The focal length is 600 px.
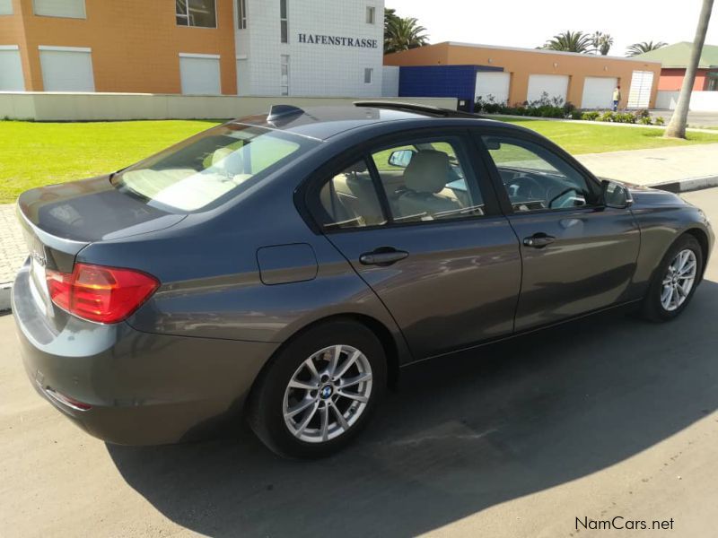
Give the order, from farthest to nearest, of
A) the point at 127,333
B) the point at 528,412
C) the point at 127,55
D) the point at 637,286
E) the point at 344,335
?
the point at 127,55, the point at 637,286, the point at 528,412, the point at 344,335, the point at 127,333

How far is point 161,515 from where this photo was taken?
258cm

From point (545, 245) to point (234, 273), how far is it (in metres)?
1.90

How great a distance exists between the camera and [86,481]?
2.79m

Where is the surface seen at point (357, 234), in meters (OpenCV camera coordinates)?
(-0.01, -0.16, 2.83)

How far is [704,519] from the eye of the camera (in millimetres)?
2639

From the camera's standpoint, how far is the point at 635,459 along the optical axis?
3.03 metres

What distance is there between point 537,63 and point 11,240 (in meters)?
41.8

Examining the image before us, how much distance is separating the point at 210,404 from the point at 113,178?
5.36 ft

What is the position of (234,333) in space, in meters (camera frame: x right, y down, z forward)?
(-0.52, 0.27, 2.48)

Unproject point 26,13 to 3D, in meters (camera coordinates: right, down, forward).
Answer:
(-14.67, -11.31, 26.38)

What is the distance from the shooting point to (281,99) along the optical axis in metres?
24.1

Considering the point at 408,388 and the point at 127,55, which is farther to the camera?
the point at 127,55

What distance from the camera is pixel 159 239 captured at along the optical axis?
7.91 ft

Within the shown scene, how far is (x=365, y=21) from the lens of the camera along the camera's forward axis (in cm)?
3331

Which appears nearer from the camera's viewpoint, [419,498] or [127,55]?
[419,498]

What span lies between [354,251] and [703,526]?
6.37ft

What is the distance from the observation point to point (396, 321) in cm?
296

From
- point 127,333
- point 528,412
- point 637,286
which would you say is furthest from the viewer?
point 637,286

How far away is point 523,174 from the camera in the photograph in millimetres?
3998

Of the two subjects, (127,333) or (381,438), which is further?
(381,438)

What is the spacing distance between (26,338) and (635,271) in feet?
12.2

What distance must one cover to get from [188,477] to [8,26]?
3071cm
